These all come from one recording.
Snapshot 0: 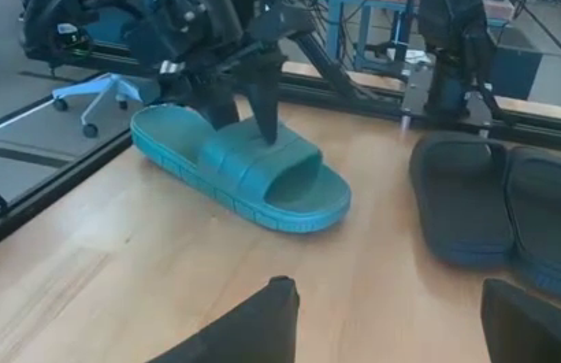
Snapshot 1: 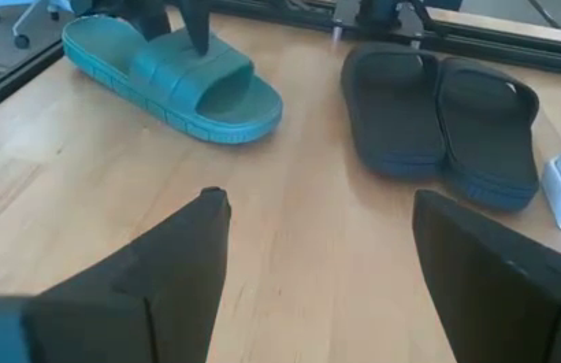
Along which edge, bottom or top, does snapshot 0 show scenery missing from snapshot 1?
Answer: top
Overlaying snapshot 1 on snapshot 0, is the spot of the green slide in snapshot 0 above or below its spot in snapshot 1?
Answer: below
